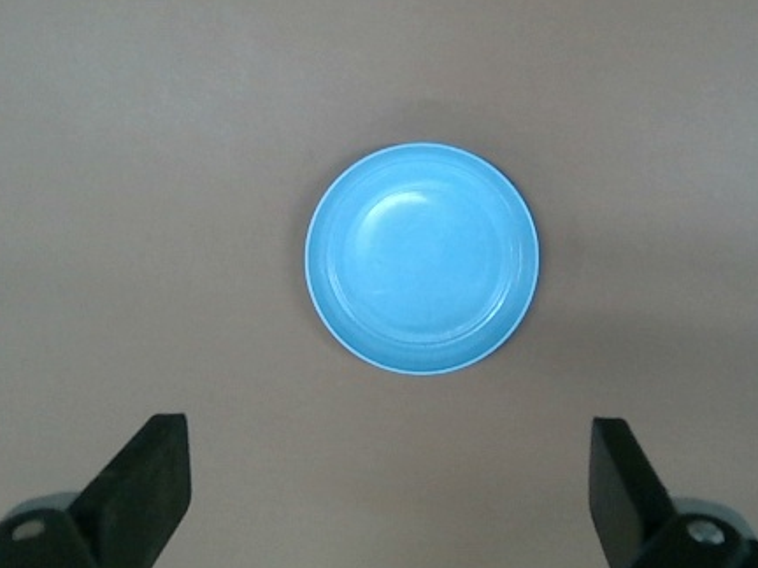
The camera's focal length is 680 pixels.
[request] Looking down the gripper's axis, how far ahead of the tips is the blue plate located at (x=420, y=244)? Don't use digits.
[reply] Forty-four centimetres.
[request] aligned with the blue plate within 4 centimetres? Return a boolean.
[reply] True
